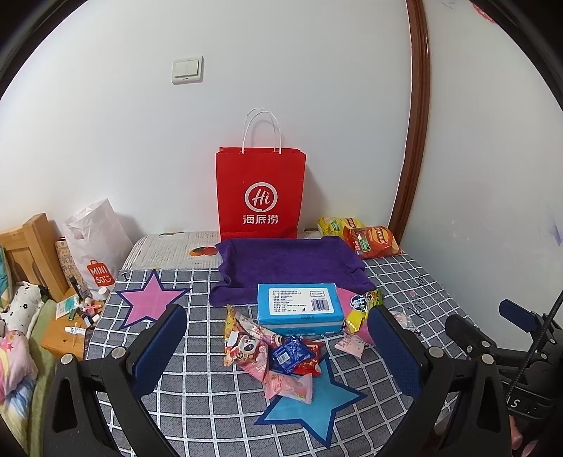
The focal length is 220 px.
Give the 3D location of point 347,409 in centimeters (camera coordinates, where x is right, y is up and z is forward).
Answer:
(10.5, -25.0, 24.3)

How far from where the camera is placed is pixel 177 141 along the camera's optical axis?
0.521 meters

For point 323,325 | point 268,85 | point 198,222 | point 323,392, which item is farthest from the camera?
point 198,222

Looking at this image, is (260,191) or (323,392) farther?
(260,191)

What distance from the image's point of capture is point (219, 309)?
41.2cm

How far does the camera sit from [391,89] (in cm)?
53.7

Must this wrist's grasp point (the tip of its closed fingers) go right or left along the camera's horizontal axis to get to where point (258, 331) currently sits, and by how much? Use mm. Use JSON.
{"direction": "left", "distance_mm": 30}

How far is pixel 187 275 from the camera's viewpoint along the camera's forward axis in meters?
0.485

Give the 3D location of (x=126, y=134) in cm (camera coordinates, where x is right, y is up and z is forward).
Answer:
(-44.7, 32.6, 46.2)

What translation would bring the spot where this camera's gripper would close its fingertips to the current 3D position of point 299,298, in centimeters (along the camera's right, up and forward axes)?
(3.9, -6.3, 24.9)

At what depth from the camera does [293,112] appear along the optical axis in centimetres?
54.7

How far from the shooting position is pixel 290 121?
1.842 feet

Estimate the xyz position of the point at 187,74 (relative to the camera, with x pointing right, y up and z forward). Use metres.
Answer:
(-0.247, 0.468, 0.420)

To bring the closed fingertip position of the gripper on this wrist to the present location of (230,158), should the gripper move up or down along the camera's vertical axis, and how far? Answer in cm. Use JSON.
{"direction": "up", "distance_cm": 23.8}

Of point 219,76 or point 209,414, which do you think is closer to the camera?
point 209,414

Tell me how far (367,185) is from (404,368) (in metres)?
0.767

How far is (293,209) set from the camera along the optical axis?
58.2cm

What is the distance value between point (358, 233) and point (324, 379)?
43.7 cm

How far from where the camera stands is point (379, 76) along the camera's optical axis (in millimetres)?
508

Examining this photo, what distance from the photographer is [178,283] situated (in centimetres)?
46.2

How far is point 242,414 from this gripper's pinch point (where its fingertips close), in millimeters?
236

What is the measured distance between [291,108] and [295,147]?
0.125m

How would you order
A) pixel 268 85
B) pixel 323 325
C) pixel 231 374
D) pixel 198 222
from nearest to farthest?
pixel 231 374
pixel 323 325
pixel 268 85
pixel 198 222

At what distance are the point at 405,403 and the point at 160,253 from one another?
2.218 feet

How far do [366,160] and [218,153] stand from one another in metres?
0.503

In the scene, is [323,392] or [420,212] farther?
[420,212]

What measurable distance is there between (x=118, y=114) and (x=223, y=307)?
24.68 inches
